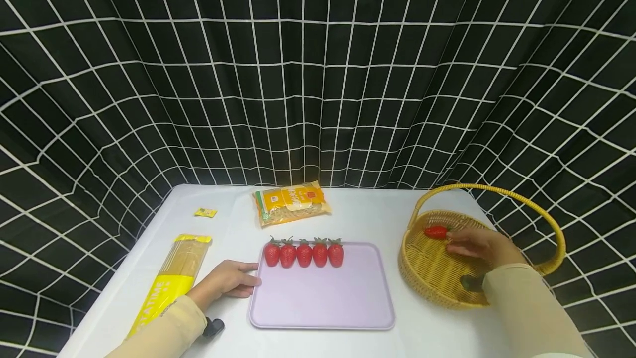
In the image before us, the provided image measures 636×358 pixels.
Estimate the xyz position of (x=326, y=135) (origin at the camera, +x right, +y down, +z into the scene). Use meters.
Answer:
(0.037, -0.132, 0.651)

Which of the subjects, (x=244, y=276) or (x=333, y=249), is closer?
(x=244, y=276)

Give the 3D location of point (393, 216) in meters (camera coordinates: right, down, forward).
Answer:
(0.241, 0.125, 0.707)

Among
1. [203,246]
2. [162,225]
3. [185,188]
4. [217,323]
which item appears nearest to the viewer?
[217,323]

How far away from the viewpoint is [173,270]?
0.54 meters

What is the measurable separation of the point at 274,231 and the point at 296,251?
0.10 m

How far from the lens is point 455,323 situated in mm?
473

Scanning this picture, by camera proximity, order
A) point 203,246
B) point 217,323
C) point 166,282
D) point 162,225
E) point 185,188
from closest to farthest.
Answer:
point 217,323 → point 166,282 → point 203,246 → point 162,225 → point 185,188

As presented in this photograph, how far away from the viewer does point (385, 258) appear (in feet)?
1.95

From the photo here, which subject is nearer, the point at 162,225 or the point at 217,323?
the point at 217,323

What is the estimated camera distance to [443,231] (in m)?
0.65

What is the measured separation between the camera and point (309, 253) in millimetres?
586

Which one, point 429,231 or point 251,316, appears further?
point 429,231

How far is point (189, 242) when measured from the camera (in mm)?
593

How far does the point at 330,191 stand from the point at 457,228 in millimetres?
375

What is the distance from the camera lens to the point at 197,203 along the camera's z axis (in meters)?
0.73

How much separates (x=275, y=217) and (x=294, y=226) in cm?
6.4

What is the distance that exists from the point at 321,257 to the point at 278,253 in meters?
0.11

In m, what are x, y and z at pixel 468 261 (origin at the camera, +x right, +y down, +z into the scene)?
(0.391, 0.231, 0.592)

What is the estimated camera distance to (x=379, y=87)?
0.56 meters

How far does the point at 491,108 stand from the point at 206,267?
839 mm

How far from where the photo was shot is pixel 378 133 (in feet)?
2.14

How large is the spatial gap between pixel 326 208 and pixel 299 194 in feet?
0.31
